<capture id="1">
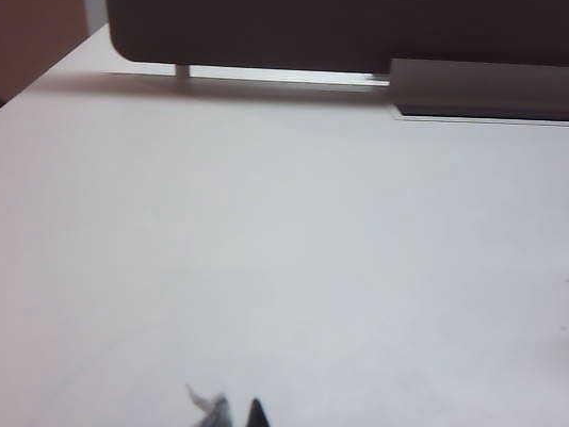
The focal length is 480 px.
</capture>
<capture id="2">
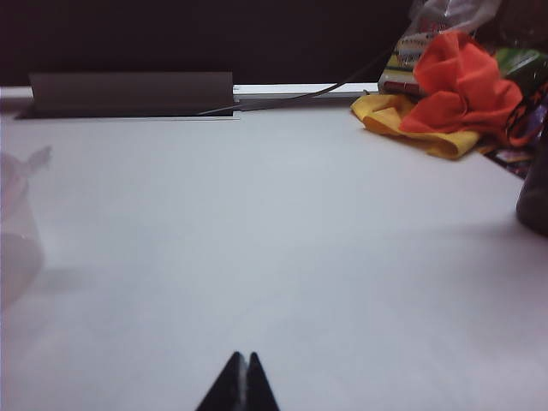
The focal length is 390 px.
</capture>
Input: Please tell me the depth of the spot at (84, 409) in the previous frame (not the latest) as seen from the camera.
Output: 10.0 inches.
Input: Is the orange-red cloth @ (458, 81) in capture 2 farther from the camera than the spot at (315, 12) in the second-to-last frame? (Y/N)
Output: N.
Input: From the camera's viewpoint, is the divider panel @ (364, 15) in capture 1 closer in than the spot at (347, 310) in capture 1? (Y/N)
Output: N.
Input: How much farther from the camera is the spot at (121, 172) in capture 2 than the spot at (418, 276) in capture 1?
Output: 5.1 inches.
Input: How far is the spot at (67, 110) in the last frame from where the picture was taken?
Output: 27.6 inches.
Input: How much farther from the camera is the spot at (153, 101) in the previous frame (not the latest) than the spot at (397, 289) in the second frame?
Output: 13.8 inches.
